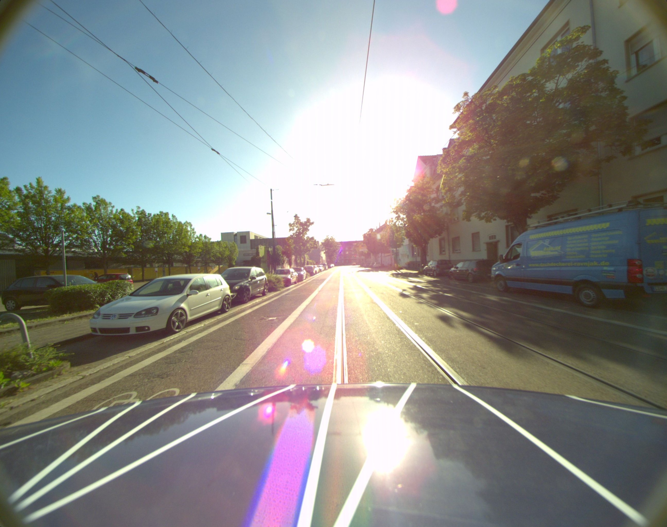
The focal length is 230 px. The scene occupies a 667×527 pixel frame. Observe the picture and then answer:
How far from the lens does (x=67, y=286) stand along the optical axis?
8310 millimetres

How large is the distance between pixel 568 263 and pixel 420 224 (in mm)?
16398

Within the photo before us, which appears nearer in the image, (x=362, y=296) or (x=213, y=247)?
(x=362, y=296)

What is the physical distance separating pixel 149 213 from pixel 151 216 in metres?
0.45

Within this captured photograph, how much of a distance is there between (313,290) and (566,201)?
1469 centimetres

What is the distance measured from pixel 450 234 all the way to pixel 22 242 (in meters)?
40.6

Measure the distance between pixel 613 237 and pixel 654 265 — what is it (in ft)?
3.13

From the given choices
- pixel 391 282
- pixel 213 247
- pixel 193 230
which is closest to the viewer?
pixel 391 282

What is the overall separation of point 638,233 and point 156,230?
41.0 meters

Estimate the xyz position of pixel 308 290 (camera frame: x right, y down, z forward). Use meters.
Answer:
(-1.72, 1.61, 15.54)

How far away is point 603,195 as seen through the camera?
10.5m

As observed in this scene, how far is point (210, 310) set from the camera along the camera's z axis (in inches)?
296

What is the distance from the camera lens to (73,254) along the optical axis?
25598 mm

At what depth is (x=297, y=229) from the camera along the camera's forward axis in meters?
31.1

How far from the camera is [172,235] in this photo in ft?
118

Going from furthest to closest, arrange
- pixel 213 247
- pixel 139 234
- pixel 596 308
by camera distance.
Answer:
pixel 213 247
pixel 139 234
pixel 596 308

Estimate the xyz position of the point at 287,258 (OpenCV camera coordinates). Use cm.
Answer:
(-685, -106, 3400)

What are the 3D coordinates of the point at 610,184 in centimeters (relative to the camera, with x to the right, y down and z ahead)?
(1200, -354, 1020)

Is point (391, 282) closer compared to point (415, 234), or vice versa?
point (391, 282)

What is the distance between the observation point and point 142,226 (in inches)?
1269

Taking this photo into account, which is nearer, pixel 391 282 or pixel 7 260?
pixel 391 282

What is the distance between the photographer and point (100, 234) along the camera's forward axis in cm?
2692

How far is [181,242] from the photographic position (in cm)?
3564
